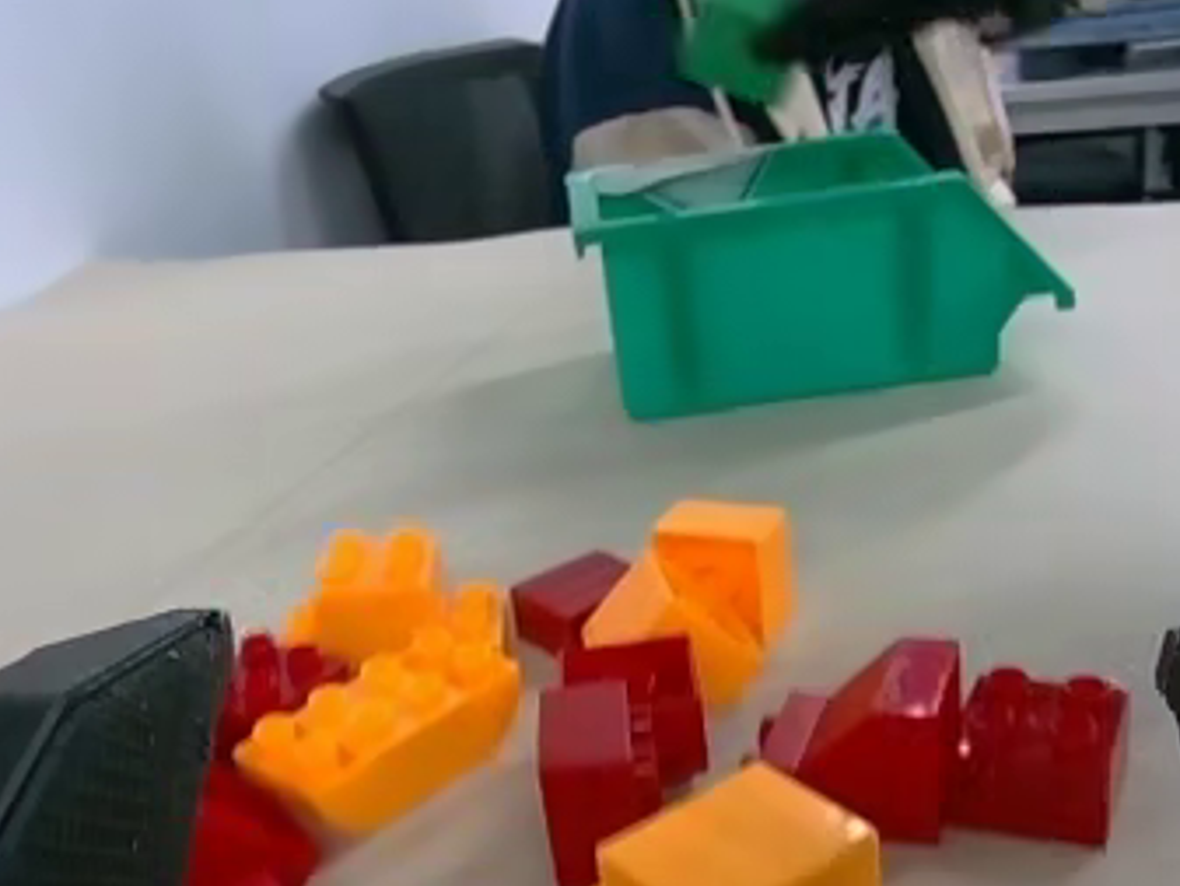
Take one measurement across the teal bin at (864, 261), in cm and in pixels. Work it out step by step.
Physical size ≈ 14.7 cm
Edges: (611, 297), (1023, 240)
Size in the image = sqrt((1023 - 611)^2 + (297 - 240)^2) = 416 px
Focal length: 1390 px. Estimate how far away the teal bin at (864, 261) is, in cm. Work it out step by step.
Depth = focal length * physical size / size in the image = 1390 * 14.7 / 416 = 49.1 cm
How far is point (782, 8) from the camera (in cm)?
44.4
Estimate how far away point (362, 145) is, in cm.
109.1
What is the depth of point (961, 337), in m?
0.507
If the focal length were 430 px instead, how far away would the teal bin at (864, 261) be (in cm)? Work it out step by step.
Depth = focal length * physical size / size in the image = 430 * 14.7 / 416 = 15.2 cm
